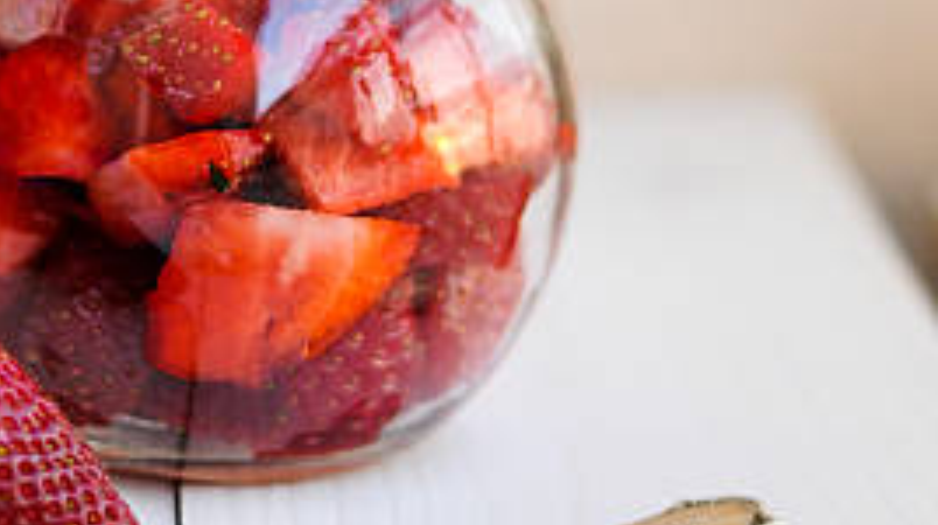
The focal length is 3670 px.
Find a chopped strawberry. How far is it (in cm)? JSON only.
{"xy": [267, 288], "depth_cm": 42.4}
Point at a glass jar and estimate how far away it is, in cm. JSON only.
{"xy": [211, 113], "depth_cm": 42.7}
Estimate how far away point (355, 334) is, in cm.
43.1
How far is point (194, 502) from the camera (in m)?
0.445
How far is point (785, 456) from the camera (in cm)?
46.9
